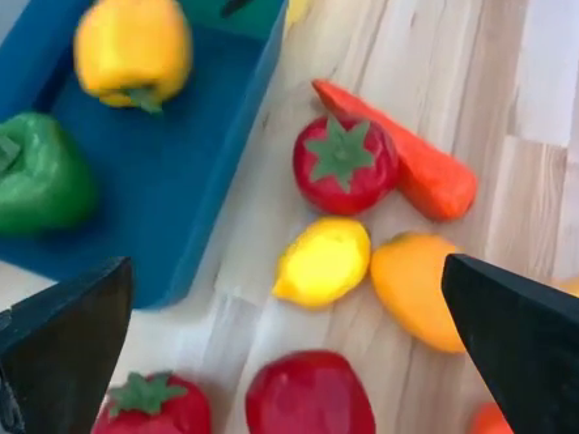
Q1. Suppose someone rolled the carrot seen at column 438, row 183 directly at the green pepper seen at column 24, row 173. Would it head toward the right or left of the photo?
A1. left

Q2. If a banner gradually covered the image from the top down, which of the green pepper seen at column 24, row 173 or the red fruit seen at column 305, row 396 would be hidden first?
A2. the green pepper

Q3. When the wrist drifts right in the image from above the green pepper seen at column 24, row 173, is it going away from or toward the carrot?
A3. toward

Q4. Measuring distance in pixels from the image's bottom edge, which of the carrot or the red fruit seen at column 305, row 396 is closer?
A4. the red fruit

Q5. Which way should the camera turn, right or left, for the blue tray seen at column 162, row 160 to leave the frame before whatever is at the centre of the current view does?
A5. right

